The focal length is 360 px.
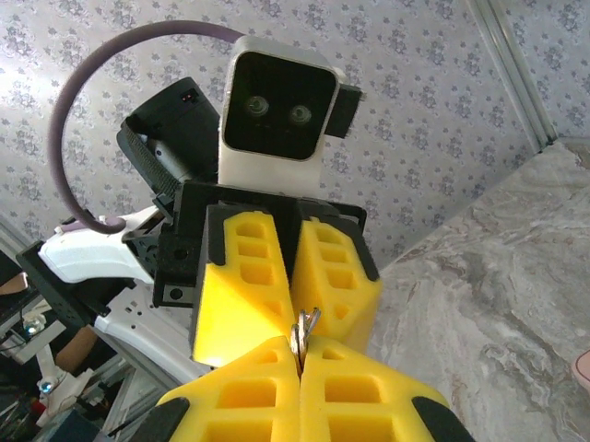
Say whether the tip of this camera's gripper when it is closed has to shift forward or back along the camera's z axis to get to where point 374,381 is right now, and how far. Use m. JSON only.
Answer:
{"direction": "back", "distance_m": 0.023}

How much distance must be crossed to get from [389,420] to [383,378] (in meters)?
0.011

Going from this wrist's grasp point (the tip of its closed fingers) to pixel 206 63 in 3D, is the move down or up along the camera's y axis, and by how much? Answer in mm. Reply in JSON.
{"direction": "up", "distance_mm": 328}

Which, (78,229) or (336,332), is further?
(78,229)

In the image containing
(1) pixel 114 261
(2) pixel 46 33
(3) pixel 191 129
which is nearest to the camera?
(3) pixel 191 129

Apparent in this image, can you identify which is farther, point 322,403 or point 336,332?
point 336,332

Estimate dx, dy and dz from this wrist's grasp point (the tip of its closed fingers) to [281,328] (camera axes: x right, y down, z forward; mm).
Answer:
(-5, -7, 3)

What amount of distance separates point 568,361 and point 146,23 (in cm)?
80.8

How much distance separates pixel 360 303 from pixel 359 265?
0.061ft

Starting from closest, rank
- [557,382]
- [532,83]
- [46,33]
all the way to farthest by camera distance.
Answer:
[557,382], [46,33], [532,83]

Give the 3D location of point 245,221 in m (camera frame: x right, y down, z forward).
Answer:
(-0.018, 0.000, 0.130)

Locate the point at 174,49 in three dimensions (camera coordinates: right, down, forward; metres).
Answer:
(-0.223, -0.314, 0.654)

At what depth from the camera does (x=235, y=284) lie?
0.342 ft

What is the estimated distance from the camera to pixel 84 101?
0.656 meters

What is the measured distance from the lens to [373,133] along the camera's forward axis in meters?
0.757

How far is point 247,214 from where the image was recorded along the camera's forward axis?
13.4 cm

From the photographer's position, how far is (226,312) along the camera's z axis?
0.106 metres

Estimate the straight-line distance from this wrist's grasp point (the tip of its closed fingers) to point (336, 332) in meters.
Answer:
0.011

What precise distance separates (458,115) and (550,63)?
17.9 centimetres

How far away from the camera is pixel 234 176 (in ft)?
0.511

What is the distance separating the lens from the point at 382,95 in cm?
73.8

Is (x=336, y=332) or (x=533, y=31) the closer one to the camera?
(x=336, y=332)

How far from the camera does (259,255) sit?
12.1 cm

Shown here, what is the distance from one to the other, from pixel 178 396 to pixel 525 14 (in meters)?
0.844

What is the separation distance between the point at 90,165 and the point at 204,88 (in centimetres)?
26.3

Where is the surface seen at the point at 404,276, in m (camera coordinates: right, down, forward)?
(0.209, 0.110, 0.701)

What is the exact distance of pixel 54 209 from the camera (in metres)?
0.698
